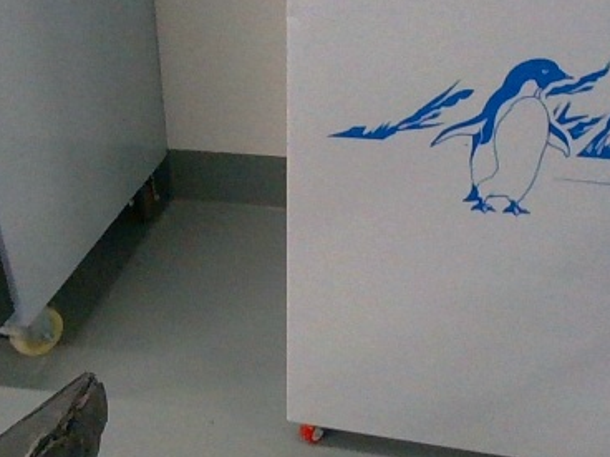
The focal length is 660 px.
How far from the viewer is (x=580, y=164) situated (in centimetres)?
46.8

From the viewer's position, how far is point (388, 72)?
0.473m

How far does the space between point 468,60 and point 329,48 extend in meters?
0.097

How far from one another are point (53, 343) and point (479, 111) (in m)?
0.737

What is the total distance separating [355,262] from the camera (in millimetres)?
548

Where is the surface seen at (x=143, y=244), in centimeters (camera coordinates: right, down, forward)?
(-30.7, 3.1, 126.0)

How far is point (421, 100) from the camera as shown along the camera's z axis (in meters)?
0.478

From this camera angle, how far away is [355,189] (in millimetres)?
514

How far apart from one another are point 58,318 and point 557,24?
0.812 m

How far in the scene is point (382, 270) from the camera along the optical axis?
0.546 m

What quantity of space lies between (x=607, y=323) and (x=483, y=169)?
0.548ft

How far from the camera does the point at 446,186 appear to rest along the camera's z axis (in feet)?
1.630

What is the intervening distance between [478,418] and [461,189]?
23.1 centimetres

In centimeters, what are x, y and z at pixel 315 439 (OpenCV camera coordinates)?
(1.3, 24.8, 76.5)

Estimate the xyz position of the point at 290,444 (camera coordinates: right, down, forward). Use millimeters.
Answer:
(-17, 259, 777)

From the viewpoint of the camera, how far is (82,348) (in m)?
0.991

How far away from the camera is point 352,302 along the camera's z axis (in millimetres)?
568

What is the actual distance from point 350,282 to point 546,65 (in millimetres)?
227
